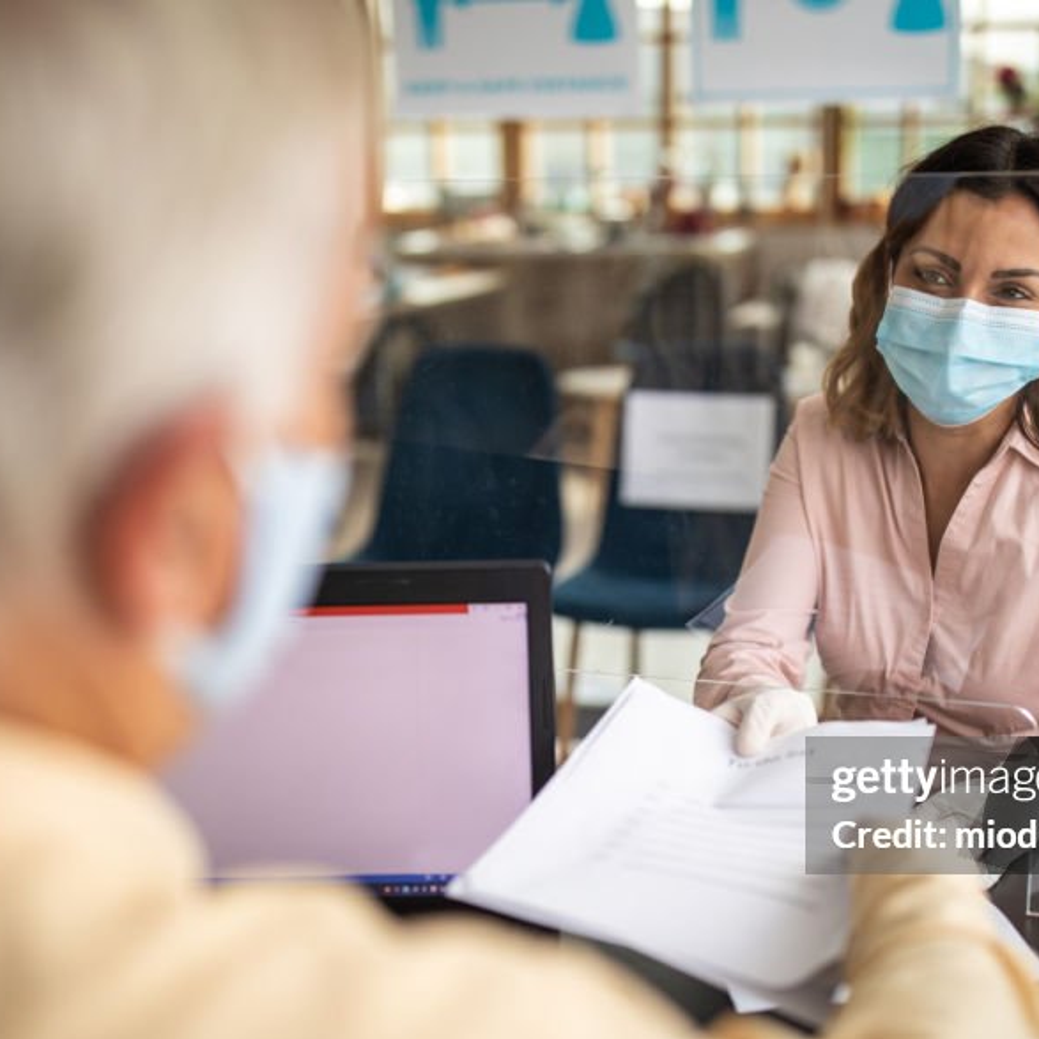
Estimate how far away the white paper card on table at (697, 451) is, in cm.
210.2
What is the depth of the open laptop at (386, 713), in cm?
107.1
